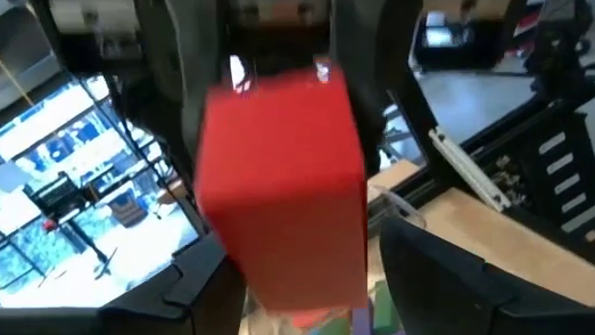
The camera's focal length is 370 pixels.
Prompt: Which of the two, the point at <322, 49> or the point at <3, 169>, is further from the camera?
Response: The more distant is the point at <3, 169>.

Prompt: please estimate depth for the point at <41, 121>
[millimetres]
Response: About 3770 mm from the camera.

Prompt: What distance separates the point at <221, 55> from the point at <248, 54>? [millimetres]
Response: Somewhere around 54 mm.

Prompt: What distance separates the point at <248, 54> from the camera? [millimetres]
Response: 151 mm, roughly.

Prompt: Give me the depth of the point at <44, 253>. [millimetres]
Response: Around 3997 mm.

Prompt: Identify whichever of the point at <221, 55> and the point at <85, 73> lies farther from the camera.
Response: The point at <85, 73>, it's more distant.

